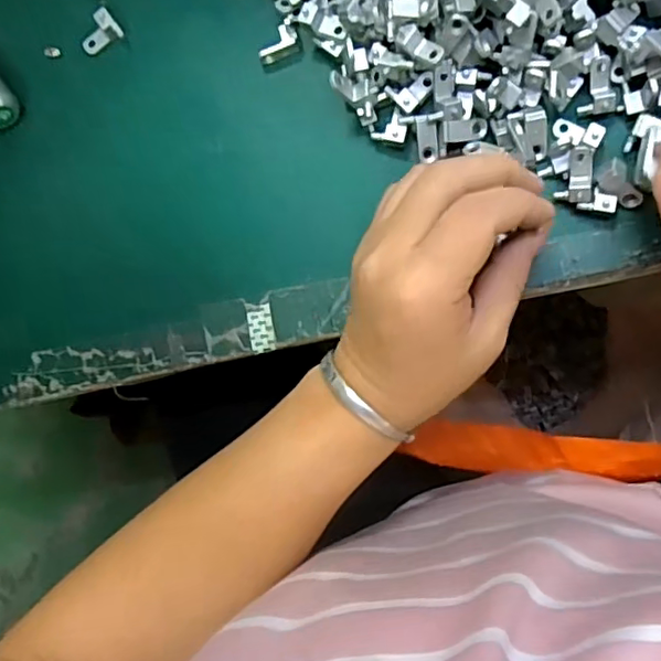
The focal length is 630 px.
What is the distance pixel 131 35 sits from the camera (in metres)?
0.351

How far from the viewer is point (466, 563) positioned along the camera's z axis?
261 millimetres

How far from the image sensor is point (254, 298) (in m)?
0.332

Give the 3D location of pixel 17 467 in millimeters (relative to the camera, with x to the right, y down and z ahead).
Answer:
(-568, 254, 1198)

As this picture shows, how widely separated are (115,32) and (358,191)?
15.2cm

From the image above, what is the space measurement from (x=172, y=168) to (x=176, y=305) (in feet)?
0.239

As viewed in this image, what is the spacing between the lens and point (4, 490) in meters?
1.227

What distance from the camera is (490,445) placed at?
436 mm

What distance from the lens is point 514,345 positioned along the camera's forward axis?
2.589 feet

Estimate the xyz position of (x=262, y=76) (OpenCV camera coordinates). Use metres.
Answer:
(-0.033, -0.129, 0.332)

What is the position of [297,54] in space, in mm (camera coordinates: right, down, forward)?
(-15, -139, 329)

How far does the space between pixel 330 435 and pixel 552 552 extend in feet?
0.346

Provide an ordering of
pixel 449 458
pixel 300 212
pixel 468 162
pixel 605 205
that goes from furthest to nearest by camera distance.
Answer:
pixel 449 458, pixel 300 212, pixel 605 205, pixel 468 162

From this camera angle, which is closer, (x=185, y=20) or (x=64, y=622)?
(x=64, y=622)

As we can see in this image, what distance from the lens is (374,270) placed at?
0.245 metres

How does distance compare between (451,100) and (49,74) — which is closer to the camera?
(451,100)

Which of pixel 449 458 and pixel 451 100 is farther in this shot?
pixel 449 458

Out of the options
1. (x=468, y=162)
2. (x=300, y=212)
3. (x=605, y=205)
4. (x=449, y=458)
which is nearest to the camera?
(x=468, y=162)

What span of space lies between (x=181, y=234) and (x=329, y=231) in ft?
0.265

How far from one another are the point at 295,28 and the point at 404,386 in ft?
0.626

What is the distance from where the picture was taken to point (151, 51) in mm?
349

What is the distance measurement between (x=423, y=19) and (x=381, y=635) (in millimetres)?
257

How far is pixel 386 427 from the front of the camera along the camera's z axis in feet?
0.903
